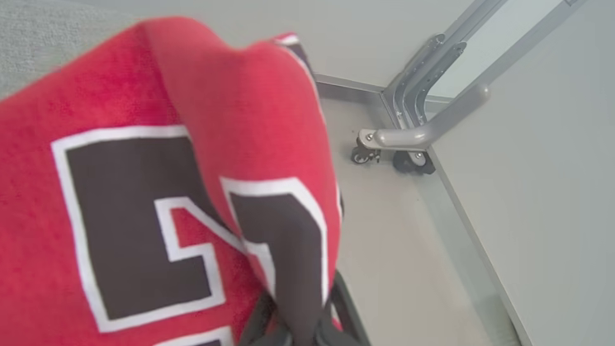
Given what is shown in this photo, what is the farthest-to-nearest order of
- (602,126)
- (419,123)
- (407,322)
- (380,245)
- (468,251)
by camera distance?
(419,123)
(468,251)
(380,245)
(407,322)
(602,126)

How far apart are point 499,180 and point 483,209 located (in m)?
0.067

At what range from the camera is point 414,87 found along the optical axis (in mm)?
968

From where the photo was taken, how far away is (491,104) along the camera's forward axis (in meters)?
0.807

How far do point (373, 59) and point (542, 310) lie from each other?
0.592 m

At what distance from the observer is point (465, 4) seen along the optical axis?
832 mm

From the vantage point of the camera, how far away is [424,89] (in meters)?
0.990

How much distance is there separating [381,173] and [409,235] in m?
0.153

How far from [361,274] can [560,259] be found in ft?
1.154

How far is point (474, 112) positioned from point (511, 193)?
17.4 cm

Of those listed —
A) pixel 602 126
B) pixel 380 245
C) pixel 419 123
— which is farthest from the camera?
pixel 419 123

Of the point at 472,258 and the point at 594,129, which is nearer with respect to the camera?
the point at 594,129

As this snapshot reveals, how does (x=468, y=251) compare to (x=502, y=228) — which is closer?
(x=502, y=228)

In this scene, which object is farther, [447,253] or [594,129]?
[447,253]

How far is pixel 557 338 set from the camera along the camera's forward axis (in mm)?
713

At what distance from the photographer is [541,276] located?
0.737 metres

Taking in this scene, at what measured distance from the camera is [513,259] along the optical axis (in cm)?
77.9

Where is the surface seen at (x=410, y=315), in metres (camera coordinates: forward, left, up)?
(0.760, -0.200, -0.273)

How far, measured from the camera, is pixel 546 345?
729 millimetres

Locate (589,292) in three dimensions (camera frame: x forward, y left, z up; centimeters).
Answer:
(67.4, -48.3, -20.2)

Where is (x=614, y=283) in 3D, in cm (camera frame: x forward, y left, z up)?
(64.4, -50.2, -17.8)

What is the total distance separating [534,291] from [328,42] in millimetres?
604

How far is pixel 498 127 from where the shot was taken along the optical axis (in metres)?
0.796
